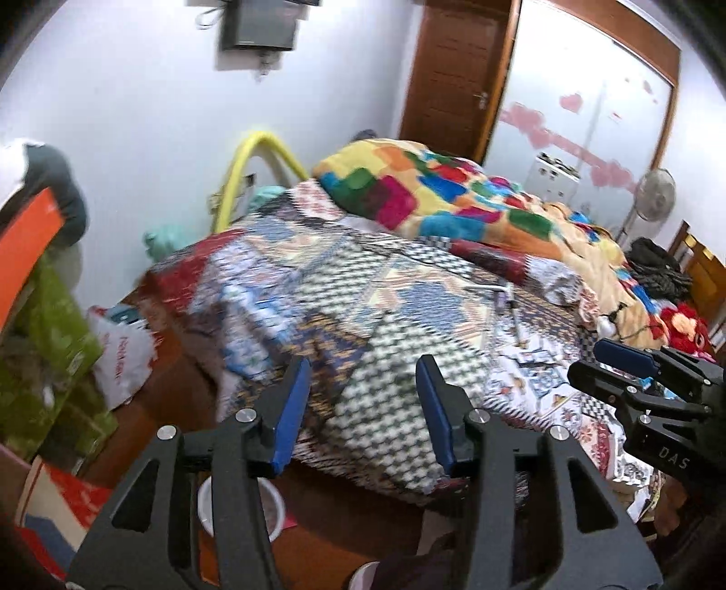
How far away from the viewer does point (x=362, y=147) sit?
86.9 centimeters
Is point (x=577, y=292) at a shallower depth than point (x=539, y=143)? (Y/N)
Y
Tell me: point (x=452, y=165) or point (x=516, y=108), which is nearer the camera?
point (x=452, y=165)
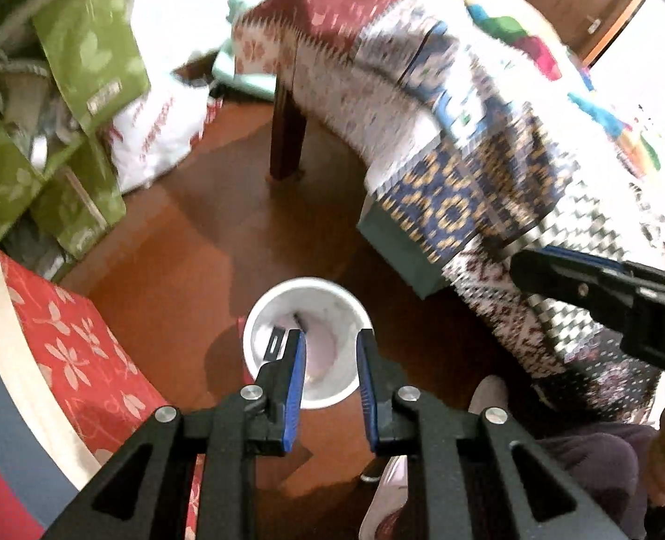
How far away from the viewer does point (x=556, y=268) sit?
8.9 centimeters
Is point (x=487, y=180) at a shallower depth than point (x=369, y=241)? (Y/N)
Y
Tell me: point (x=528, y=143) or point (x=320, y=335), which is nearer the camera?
point (x=528, y=143)
